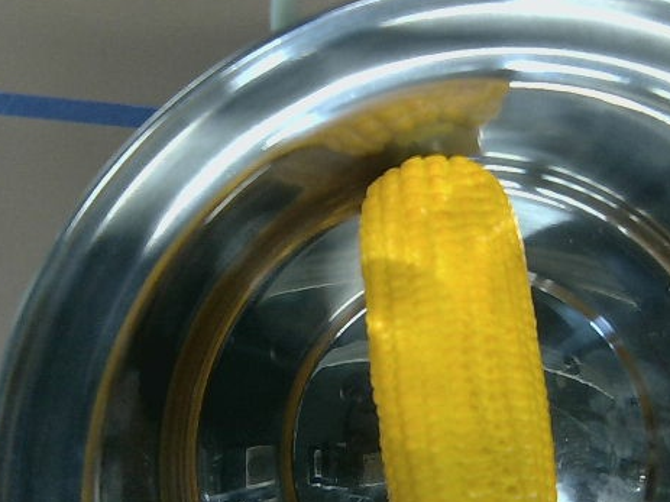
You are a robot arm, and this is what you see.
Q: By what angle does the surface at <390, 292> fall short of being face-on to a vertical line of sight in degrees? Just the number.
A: 37
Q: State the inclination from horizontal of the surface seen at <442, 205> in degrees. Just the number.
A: 8
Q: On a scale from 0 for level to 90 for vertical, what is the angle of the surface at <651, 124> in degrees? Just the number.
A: 81
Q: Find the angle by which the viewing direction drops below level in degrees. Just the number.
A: 80
